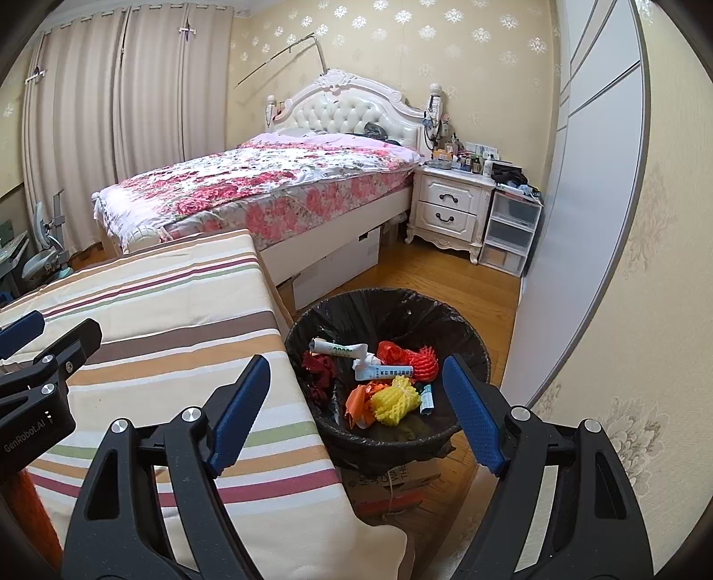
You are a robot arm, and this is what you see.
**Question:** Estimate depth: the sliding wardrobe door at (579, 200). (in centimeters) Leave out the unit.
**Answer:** 54.5

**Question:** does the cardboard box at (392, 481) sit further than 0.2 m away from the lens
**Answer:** Yes.

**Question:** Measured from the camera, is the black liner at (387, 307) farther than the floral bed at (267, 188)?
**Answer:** No.

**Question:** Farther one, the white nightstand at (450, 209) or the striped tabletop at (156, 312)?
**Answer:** white nightstand

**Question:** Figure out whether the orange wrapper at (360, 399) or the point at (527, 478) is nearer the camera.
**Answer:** point at (527, 478)

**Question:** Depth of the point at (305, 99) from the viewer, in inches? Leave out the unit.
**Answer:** 86.5

